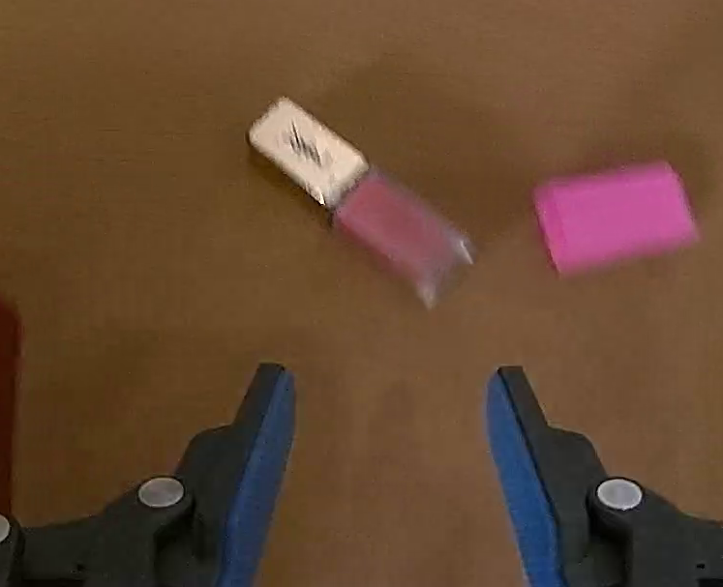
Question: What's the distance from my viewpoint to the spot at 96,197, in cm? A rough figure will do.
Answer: 21 cm from the camera.

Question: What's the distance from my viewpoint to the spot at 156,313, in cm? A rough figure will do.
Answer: 21 cm from the camera.

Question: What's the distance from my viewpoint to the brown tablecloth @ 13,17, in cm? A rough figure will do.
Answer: 22 cm from the camera.

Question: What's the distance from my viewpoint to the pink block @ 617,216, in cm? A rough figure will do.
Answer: 22 cm from the camera.

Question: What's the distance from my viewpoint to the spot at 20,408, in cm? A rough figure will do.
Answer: 19 cm from the camera.

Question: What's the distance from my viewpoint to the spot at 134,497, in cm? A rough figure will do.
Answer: 8 cm from the camera.

